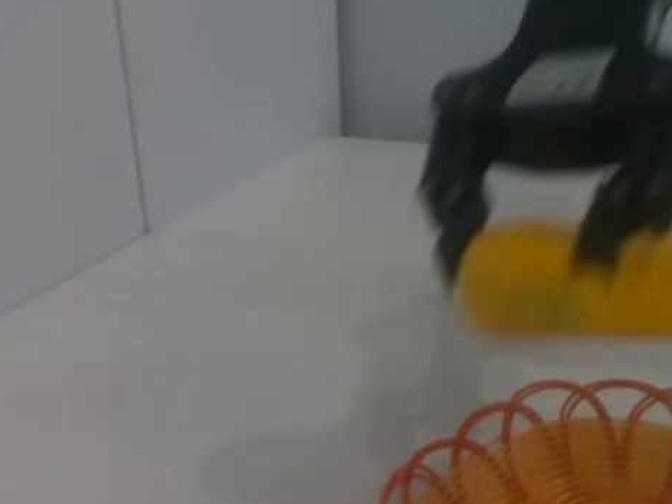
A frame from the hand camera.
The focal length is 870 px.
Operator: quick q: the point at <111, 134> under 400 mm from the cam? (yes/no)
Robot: No
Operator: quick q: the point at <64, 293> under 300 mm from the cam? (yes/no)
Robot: No
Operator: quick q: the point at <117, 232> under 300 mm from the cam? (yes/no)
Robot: No
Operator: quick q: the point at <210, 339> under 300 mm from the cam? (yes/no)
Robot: No
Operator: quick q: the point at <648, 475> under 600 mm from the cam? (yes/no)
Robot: Yes
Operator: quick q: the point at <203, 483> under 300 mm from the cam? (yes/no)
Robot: No
